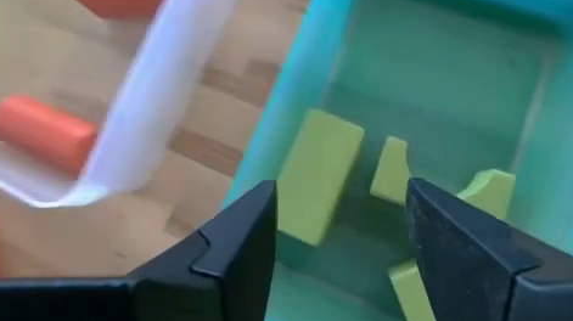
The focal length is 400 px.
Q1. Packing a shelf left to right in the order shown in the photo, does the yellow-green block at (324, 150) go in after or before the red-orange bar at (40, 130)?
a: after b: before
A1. a

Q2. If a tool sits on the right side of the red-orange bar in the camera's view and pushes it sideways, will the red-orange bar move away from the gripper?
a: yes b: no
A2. a

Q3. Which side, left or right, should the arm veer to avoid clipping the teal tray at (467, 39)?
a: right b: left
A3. b

